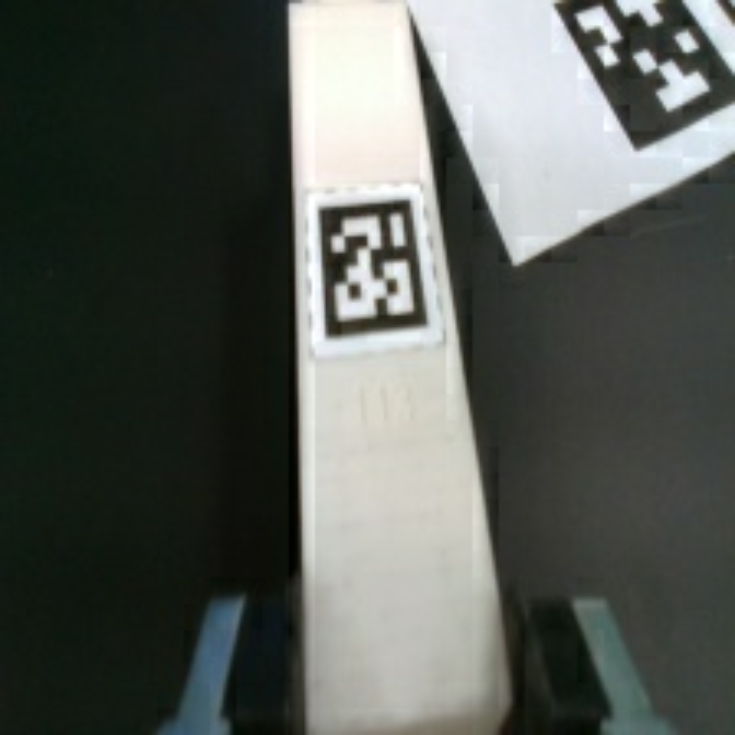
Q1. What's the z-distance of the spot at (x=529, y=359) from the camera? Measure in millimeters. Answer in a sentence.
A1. From the viewpoint of this photo, the spot at (x=529, y=359) is 138 mm away.

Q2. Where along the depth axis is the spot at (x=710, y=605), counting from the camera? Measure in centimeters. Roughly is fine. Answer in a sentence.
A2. From the lens, the spot at (x=710, y=605) is about 12 cm away.

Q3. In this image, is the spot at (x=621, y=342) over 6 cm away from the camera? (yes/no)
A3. yes

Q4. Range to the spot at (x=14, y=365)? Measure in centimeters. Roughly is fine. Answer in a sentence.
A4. The estimated depth of the spot at (x=14, y=365) from the camera is 13 cm.

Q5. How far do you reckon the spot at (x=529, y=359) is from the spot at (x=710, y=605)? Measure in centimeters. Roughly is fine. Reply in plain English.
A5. Straight-line distance, the spot at (x=529, y=359) to the spot at (x=710, y=605): 5 cm.

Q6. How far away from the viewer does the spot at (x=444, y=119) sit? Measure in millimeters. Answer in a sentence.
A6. The spot at (x=444, y=119) is at a depth of 169 mm.

